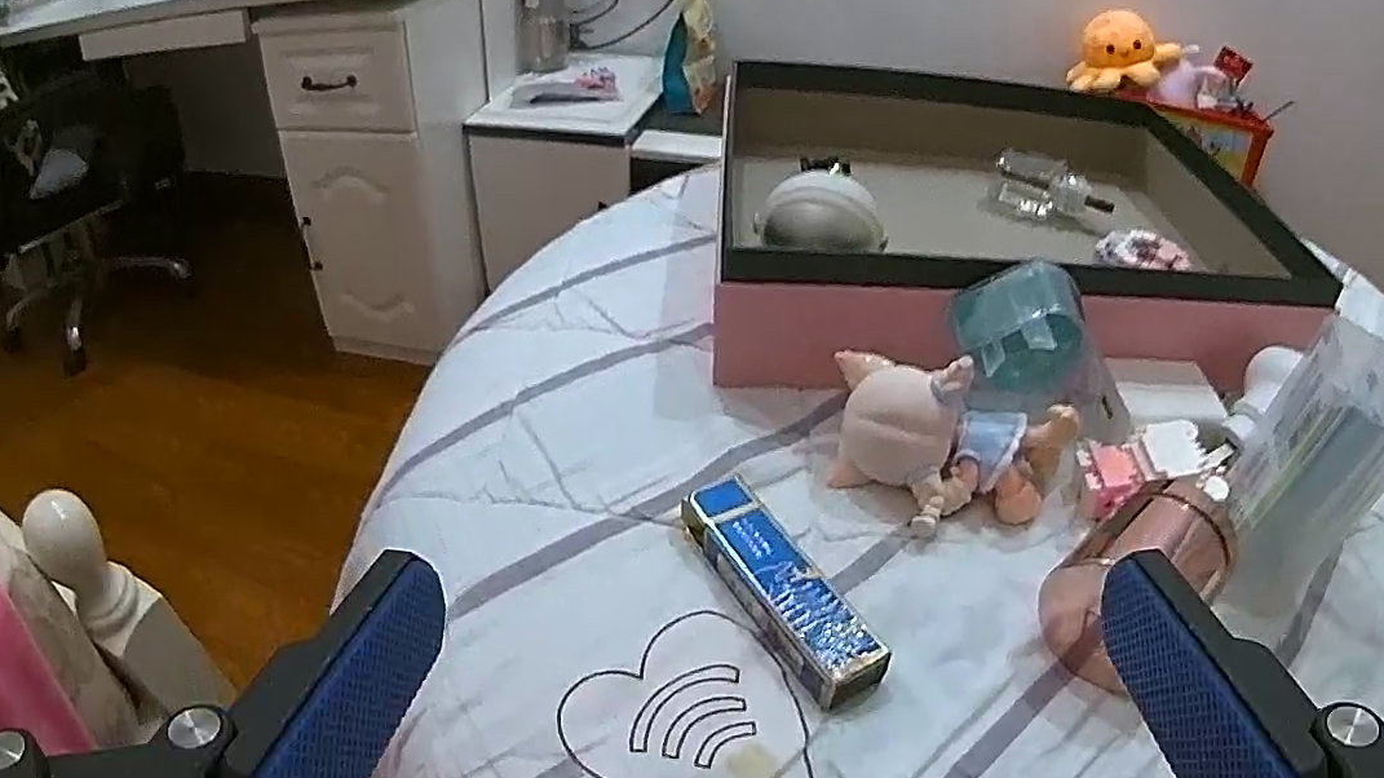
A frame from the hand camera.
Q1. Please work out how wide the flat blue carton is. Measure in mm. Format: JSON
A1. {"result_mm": 23}

